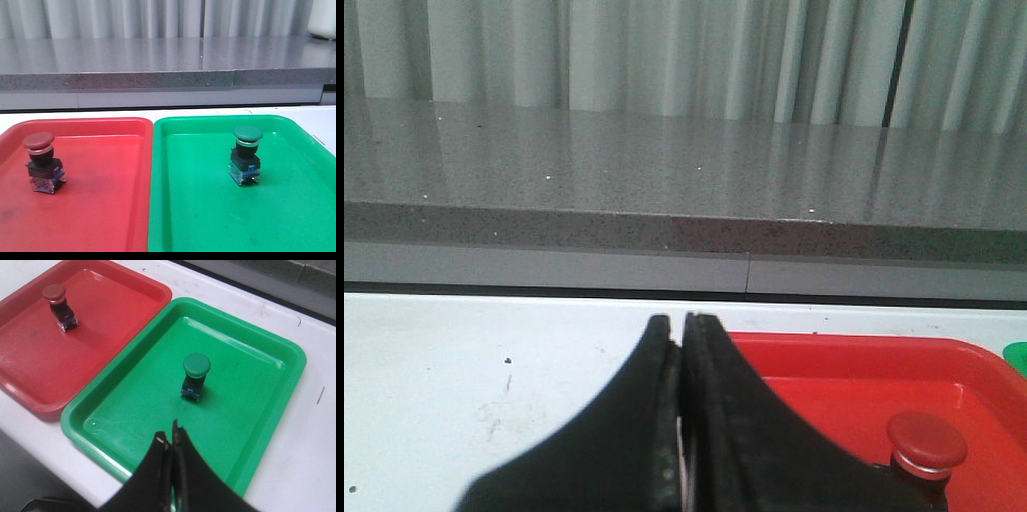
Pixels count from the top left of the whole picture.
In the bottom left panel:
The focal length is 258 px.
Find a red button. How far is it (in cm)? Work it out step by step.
Location: (58, 304)
Endpoints: (50, 285), (71, 327)
Size in pixels = √((71 - 50)² + (327 - 285)²) = 47 px
Real size ≈ 7.8 cm
Depth = focal length × real size / size in pixels = 258 × 7.8 / 47 = 42.8 cm
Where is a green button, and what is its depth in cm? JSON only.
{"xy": [195, 374], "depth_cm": 34.6}
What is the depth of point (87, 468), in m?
0.35
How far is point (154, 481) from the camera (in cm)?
7.4
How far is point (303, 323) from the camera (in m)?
0.50
